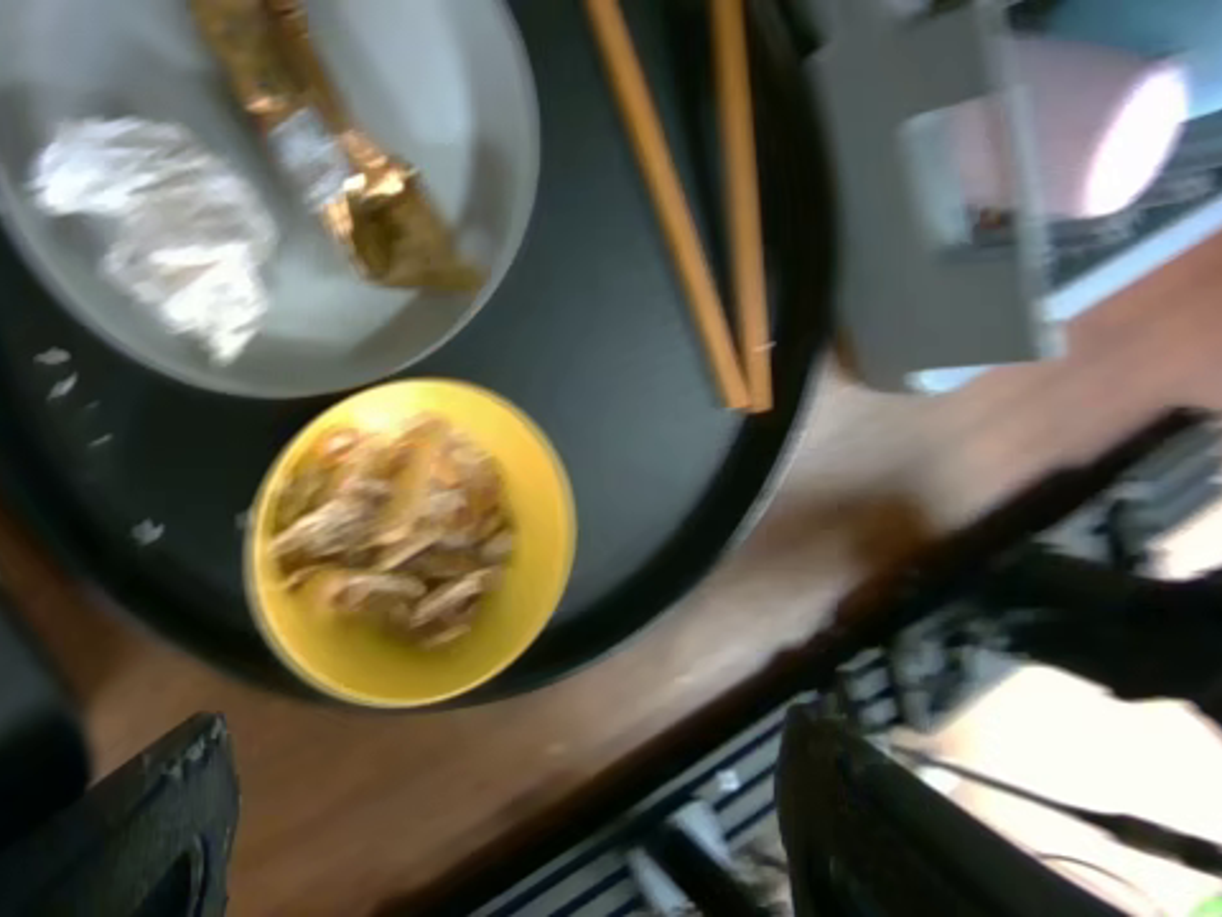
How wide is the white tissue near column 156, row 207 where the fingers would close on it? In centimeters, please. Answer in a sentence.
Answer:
In reality, the white tissue near column 156, row 207 is 5.3 cm wide.
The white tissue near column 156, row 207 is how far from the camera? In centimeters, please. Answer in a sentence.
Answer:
The white tissue near column 156, row 207 is at a depth of 26.1 cm.
